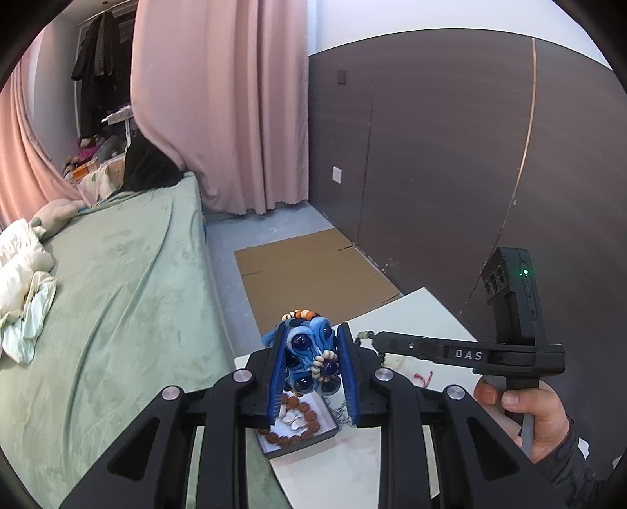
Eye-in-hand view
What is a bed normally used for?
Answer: It is used for sleeping or resting on.
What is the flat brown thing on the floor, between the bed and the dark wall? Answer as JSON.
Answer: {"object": "cardboard sheet"}
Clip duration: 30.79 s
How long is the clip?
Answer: 30.79 seconds
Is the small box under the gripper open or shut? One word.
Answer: Open
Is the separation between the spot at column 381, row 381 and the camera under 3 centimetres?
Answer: nope
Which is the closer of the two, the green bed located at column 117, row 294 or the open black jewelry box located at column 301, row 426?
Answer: the open black jewelry box
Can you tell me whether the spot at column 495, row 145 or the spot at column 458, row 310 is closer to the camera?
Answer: the spot at column 495, row 145
